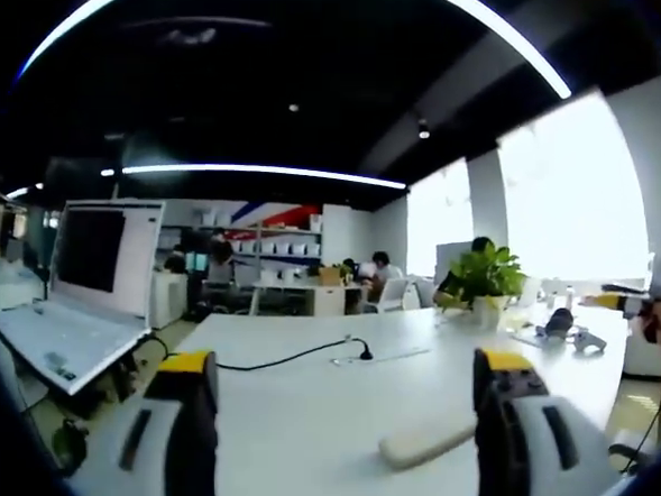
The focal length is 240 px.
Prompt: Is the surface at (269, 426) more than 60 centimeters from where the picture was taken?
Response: No.

